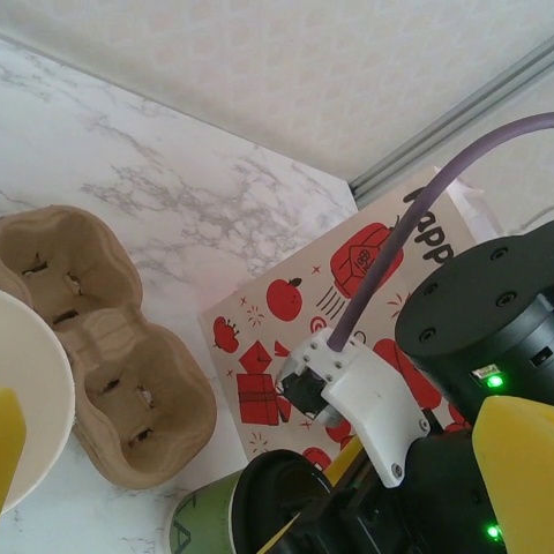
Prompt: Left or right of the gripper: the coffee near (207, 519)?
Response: Left.

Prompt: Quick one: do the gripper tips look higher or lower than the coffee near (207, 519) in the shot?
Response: Higher.

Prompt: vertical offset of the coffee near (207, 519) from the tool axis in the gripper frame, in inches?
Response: Down: 8.4in.

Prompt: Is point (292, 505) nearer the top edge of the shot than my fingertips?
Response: No.

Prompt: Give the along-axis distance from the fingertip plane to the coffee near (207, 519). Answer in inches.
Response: 4.3in.

